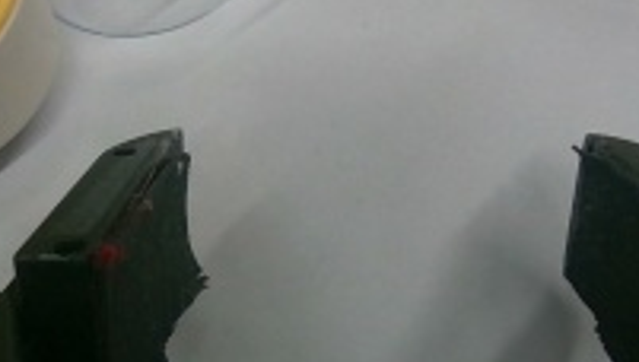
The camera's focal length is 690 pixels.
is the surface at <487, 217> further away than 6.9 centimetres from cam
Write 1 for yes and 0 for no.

1

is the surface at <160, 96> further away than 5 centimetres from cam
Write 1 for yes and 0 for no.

1

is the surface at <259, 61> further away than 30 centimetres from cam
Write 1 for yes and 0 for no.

0

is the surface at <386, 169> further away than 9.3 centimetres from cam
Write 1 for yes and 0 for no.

1

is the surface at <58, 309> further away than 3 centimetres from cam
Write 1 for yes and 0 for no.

1

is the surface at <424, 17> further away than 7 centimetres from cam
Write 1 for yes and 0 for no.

1

